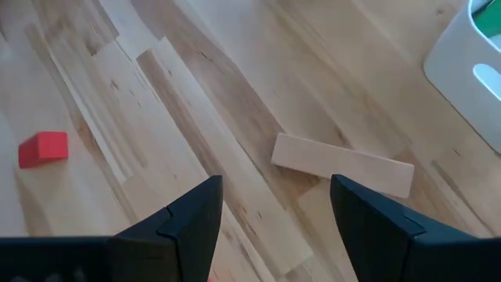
1. side-to-side offset of the flat tan plank @ (343,164) from fingertips
Roughly 7.1 centimetres right.
2. side-to-side offset of the red cube @ (43,147) from fingertips
Roughly 23.8 centimetres left.
3. How far ahead of the fingertips is the flat tan plank @ (343,164), measured along the gripper's pointing direction?
Close to 11.9 centimetres.
